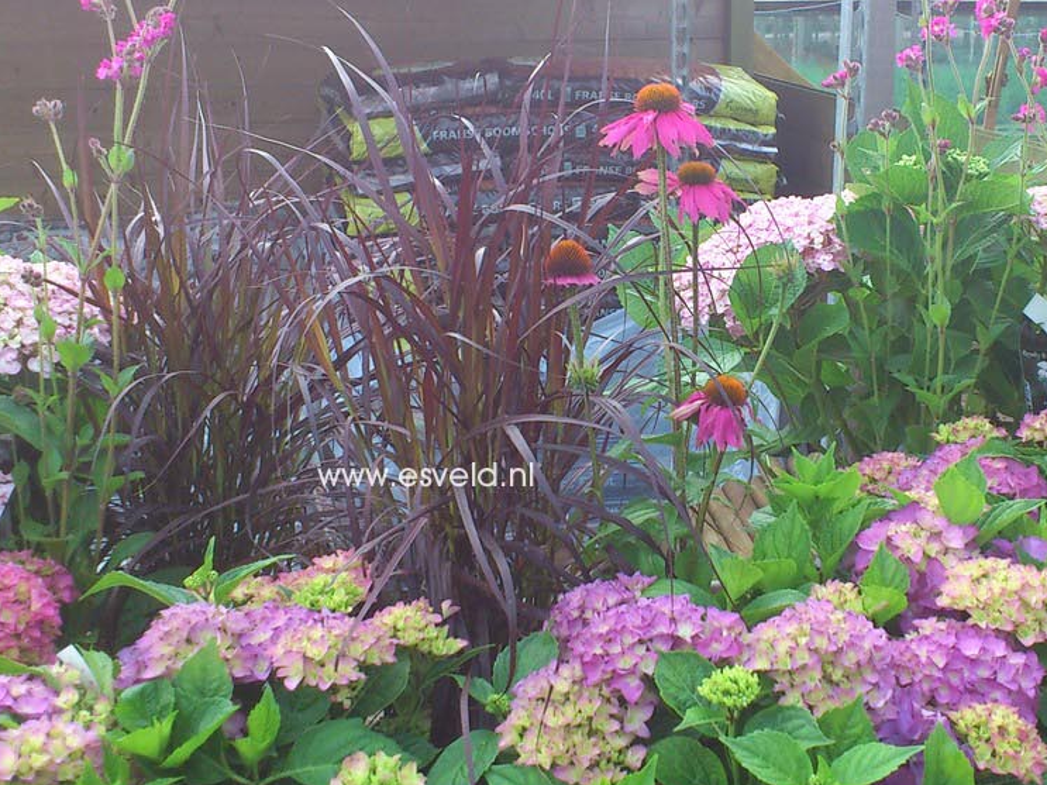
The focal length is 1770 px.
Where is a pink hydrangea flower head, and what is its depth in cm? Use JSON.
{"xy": [744, 241], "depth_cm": 198.1}
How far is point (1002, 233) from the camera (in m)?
1.987
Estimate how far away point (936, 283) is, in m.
1.934
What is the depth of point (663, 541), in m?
1.605
